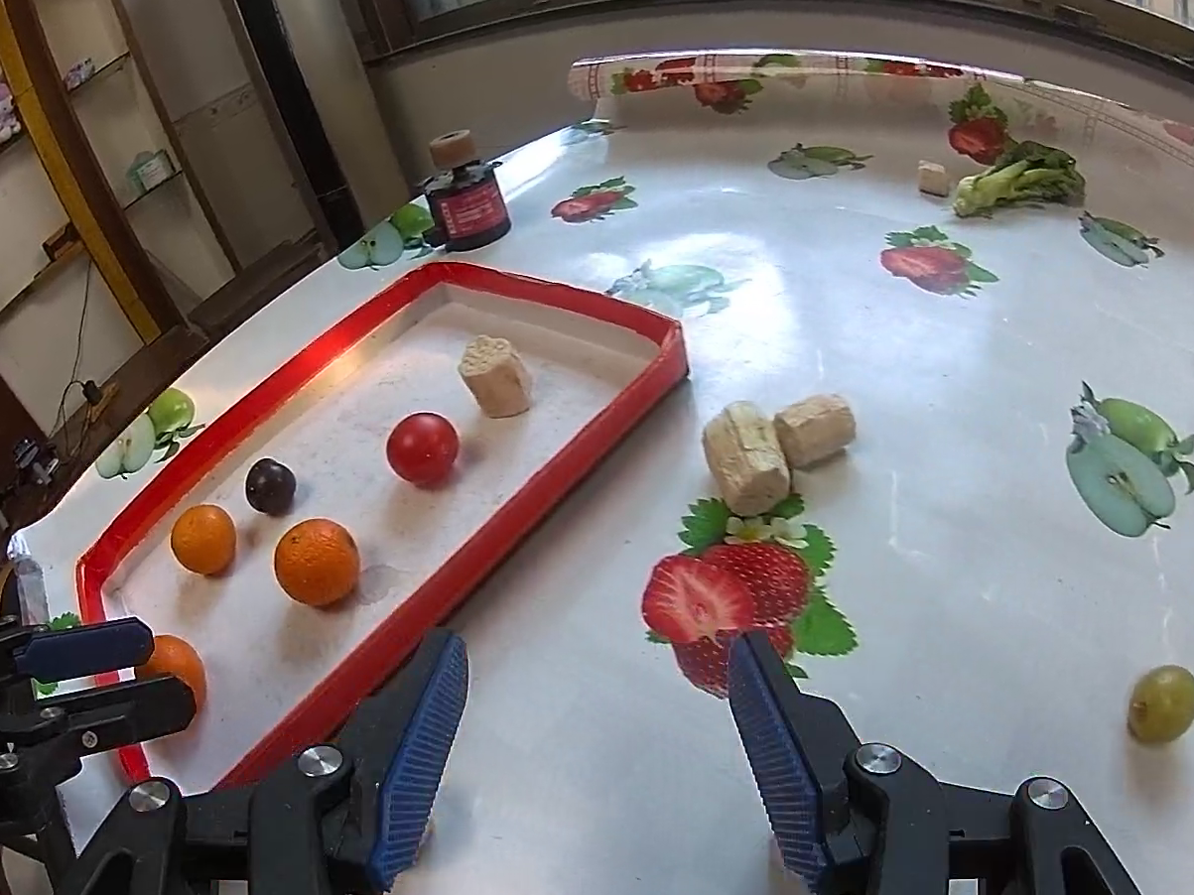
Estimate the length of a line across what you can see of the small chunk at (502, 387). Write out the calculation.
True span: about 4.1 cm
Edges: (473, 340), (519, 413)
Apparent span = sqrt((519 - 473)^2 + (413 - 340)^2) = 86 px
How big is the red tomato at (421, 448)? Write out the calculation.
True span: about 3.1 cm
Edges: (407, 481), (437, 415)
Apparent span = sqrt((437 - 407)^2 + (481 - 415)^2) = 72 px
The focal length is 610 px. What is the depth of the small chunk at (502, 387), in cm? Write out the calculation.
Distance = focal length * true span / apparent span = 610 * 4.1 / 86 = 29.1 cm
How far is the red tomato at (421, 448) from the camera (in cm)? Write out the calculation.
Distance = focal length * true span / apparent span = 610 * 3.1 / 72 = 26.3 cm
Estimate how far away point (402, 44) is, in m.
1.639
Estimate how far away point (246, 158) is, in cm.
166.9
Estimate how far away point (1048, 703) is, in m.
0.147
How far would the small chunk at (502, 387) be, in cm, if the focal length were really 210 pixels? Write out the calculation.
Distance = focal length * true span / apparent span = 210 * 4.1 / 86 = 10.0 cm
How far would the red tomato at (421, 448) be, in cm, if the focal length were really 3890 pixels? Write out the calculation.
Distance = focal length * true span / apparent span = 3890 * 3.1 / 72 = 167.5 cm
